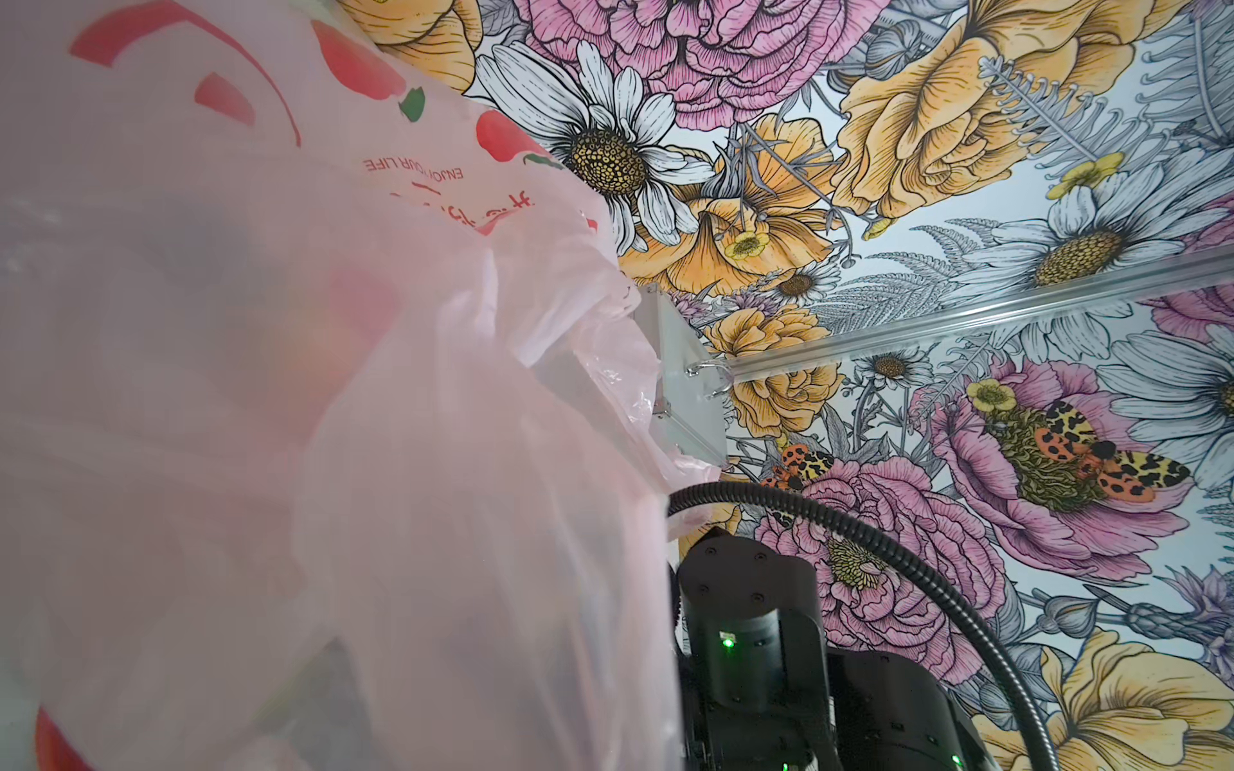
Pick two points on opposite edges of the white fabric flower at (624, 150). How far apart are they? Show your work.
True span ≈ 28.2 cm
Edge pixels: (551, 62), (691, 232)
Span in the image = √((691 - 551)² + (232 - 62)²) = 220 px
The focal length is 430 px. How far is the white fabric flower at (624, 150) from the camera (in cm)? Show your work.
Distance = focal length · true span / span in the image = 430 · 28.2 / 220 = 55.1 cm
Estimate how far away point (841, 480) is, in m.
0.808
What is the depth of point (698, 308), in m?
0.815
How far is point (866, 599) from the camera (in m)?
0.724
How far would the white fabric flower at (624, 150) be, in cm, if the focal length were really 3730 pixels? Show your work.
Distance = focal length · true span / span in the image = 3730 · 28.2 / 220 = 478.1 cm
